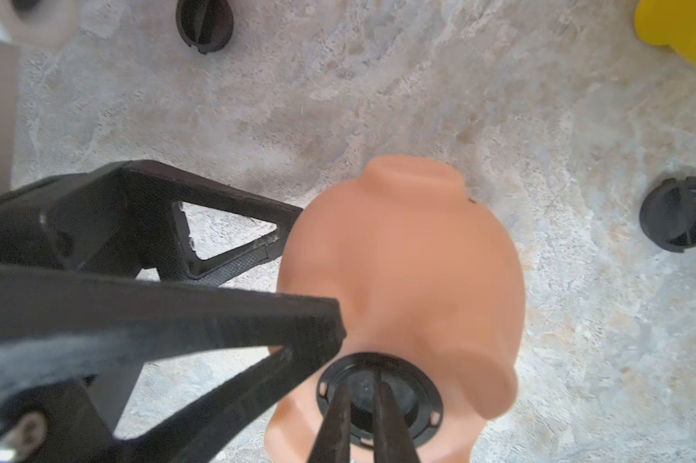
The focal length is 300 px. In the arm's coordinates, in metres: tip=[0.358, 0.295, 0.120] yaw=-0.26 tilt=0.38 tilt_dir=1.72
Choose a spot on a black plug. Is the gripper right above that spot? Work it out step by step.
Black plug: pixel (418, 399)
Spot straight below the gripper: (364, 390)
Gap right in the image ≈ 0.018 m
Gap up in the image ≈ -0.001 m
Image right, in the arm's axes = (cos(yaw), sin(yaw)) = (cos(-0.26), sin(-0.26)) = (0.966, -0.257)
Image up, in the arm's axes = (-sin(yaw), cos(yaw)) = (0.257, 0.966)
Move = gap right · image right + gap up · image up = 0.018 · (0.966, -0.257) + (-0.001) · (0.257, 0.966) = (0.017, -0.006) m
New position = tip + move = (0.358, 0.295) + (0.017, -0.006) = (0.375, 0.289) m
Distance to move = √(0.017² + (-0.006)²) = 0.018 m
Lined up (within 0.02 m)? 0.018 < 0.02, so yes
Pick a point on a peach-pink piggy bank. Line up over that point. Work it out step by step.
Peach-pink piggy bank: pixel (411, 242)
Spot straight below the gripper: (364, 390)
Gap right in the image ≈ 0.014 m
Gap up in the image ≈ 0.045 m
Image right, in the arm's axes = (cos(yaw), sin(yaw)) = (cos(-0.26), sin(-0.26)) = (0.966, -0.257)
Image up, in the arm's axes = (-sin(yaw), cos(yaw)) = (0.257, 0.966)
Move = gap right · image right + gap up · image up = 0.014 · (0.966, -0.257) + 0.045 · (0.257, 0.966) = (0.025, 0.040) m
New position = tip + move = (0.358, 0.295) + (0.025, 0.040) = (0.383, 0.335) m
Distance to move = √(0.025² + 0.040²) = 0.047 m
Lined up before moving (within 0.02 m)? 0.047 ≥ 0.02, so no
